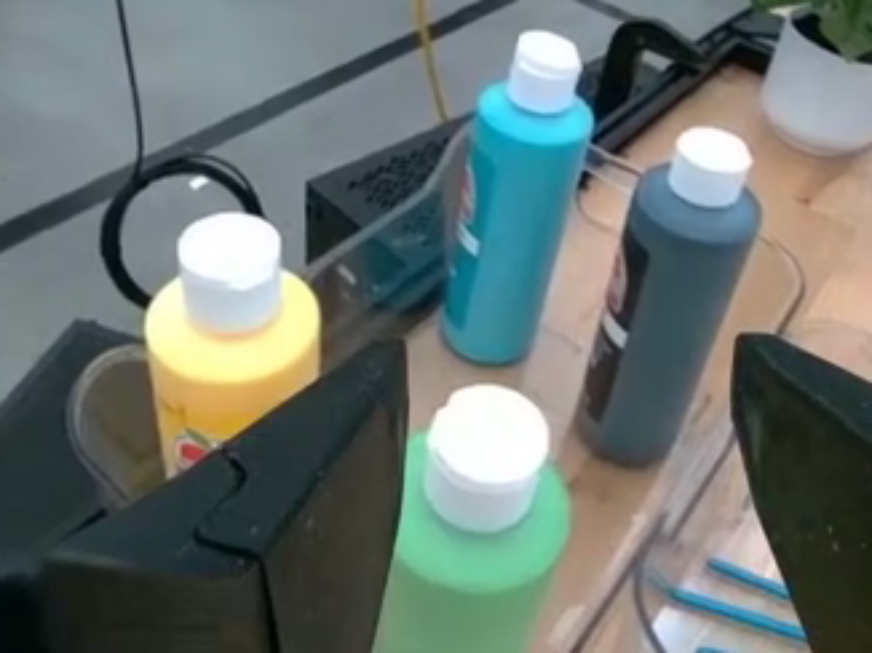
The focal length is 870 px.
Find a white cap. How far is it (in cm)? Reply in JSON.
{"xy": [490, 426], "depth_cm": 20.0}
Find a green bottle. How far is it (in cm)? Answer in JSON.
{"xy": [485, 520], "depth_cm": 20.1}
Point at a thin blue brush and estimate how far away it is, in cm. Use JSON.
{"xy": [723, 566], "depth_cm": 37.0}
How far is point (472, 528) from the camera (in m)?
0.203
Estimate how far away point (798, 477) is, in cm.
8.7
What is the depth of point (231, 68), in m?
2.236
